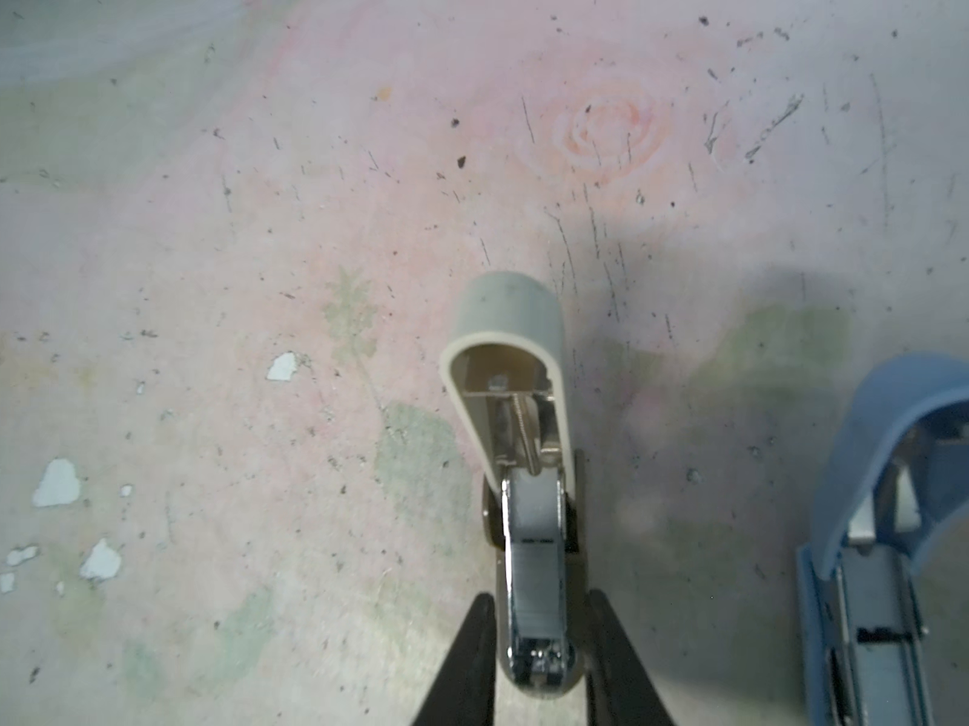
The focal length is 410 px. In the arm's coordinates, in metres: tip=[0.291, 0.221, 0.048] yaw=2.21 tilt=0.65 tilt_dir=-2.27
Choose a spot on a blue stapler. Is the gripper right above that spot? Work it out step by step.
Blue stapler: pixel (945, 412)
Going straight down, the gripper lands at: (535, 601)
Offset right in the picture ≈ 0.080 m
Offset up in the picture ≈ 0.041 m
Picture right, in the arm's axes = (cos(yaw), sin(yaw)) = (cos(2.21), sin(2.21)) = (-0.597, 0.803)
Picture up, in the arm's axes = (-sin(yaw), cos(yaw)) = (-0.803, -0.597)
Move = offset right × picture right + offset up × picture up = 0.080 × (-0.597, 0.803) + 0.041 × (-0.803, -0.597) = (-0.081, 0.040) m
Target = tip + move = (0.291, 0.221) + (-0.081, 0.040) = (0.210, 0.261) m
Distance to move = √((-0.081)² + 0.040²) = 0.090 m
Lined up (within 0.02 m)? 0.090 ≥ 0.02, so no
